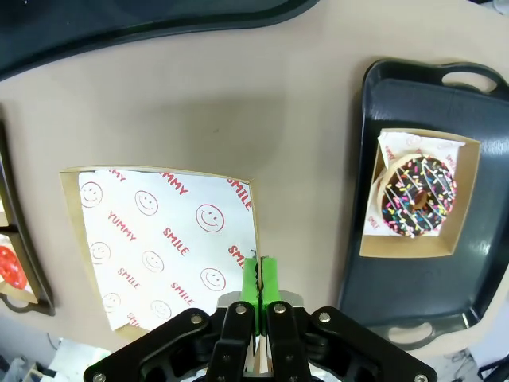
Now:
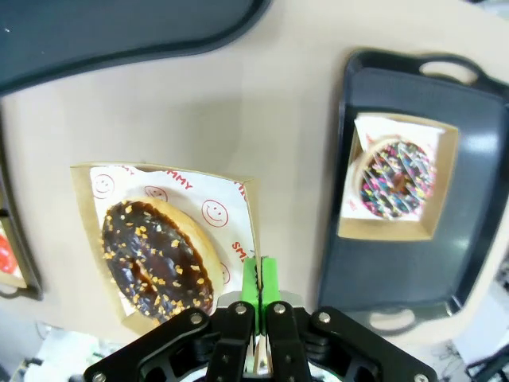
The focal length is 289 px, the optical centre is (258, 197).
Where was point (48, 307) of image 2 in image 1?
[61, 322]
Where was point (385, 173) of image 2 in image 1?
[408, 191]
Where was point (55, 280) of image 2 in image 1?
[67, 296]
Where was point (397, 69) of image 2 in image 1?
[418, 80]
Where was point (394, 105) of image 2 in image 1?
[416, 118]
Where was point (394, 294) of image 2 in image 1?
[413, 309]
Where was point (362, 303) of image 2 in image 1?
[381, 318]
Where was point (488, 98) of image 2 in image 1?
[508, 107]
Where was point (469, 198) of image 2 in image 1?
[489, 210]
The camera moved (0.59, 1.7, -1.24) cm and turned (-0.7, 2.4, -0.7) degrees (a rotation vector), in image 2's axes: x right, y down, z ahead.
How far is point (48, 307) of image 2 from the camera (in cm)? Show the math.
Same point in image 1: (61, 322)
Lens distortion: too large to triangulate
Estimated depth ≈ 45.0 cm
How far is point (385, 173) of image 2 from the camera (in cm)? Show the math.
Same point in image 1: (408, 191)
Lens distortion: too large to triangulate
Estimated depth ≈ 28.3 cm
